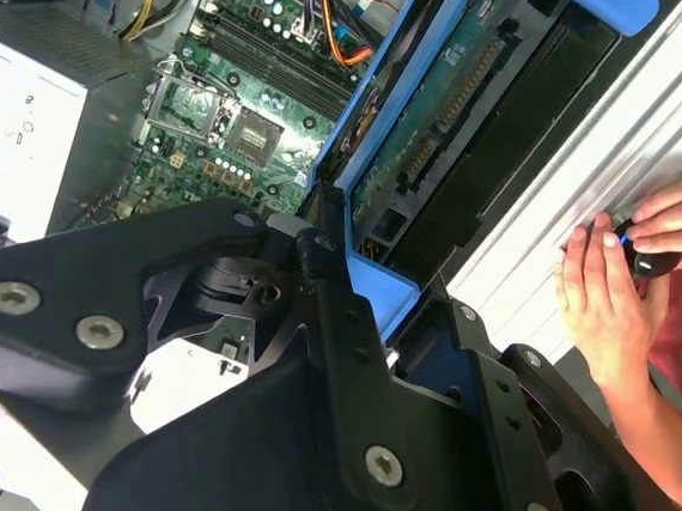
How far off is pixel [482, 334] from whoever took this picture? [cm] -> 11.9
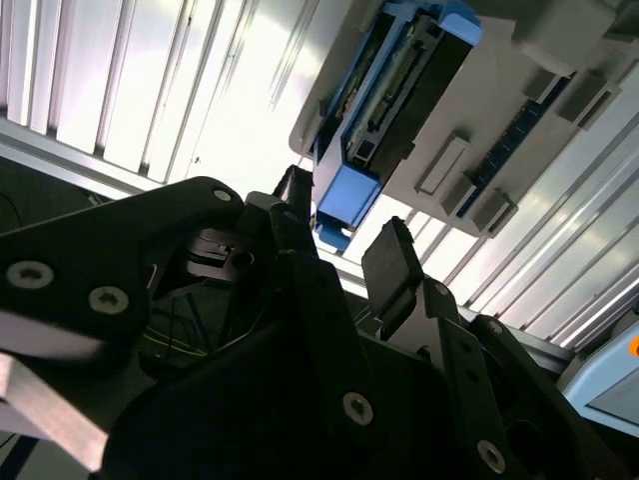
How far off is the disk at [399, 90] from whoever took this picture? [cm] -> 16.9
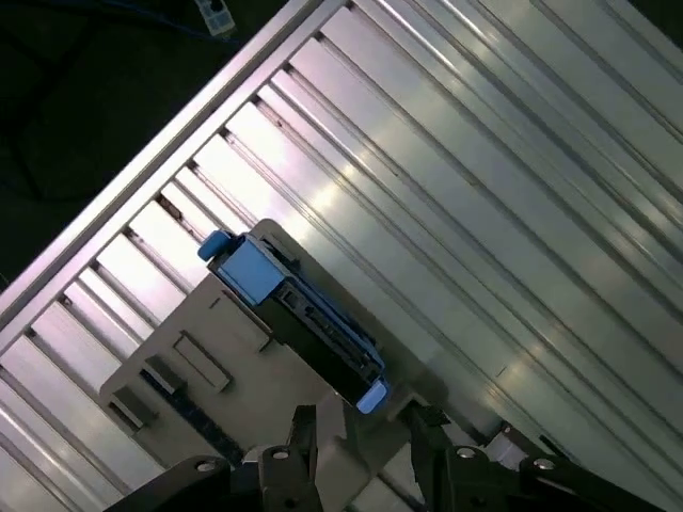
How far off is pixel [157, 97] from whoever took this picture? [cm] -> 119.2
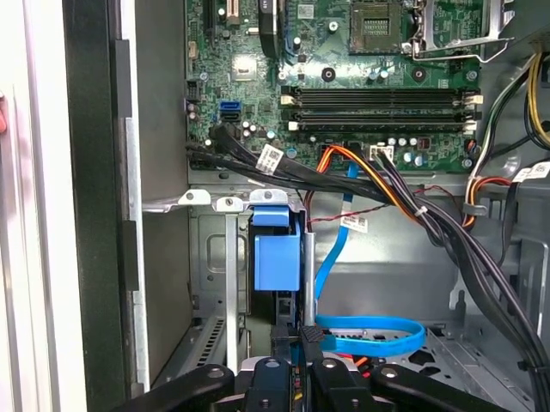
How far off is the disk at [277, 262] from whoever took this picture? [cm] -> 15.9
